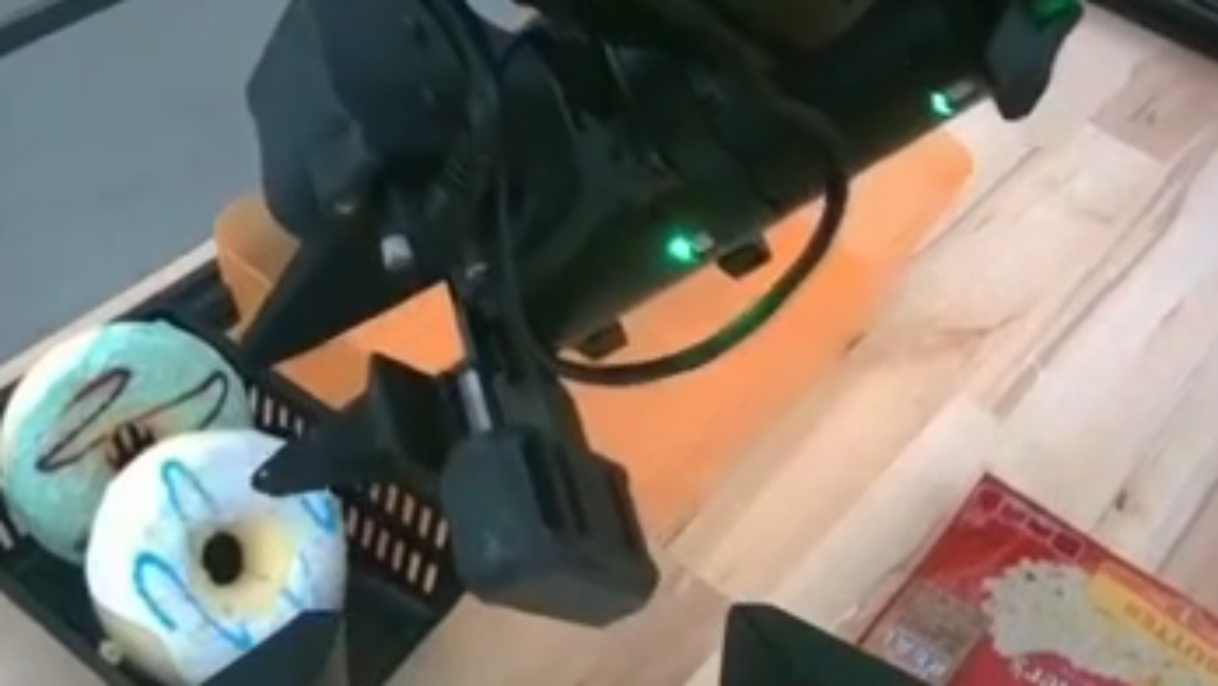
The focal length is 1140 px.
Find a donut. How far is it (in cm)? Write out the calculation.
Location: (131, 383)
Opposite edges: (6, 502), (201, 343)
Span in the image = √((201 − 6)² + (502 − 343)²) = 252 px
True span ≈ 7.9 cm
Depth = focal length × true span ÷ span in the image = 1140 × 7.9 ÷ 252 = 35.7 cm
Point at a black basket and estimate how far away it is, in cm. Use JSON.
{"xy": [404, 593], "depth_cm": 39.5}
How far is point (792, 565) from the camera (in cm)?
41.5
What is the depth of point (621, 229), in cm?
25.0
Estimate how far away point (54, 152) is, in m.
1.78
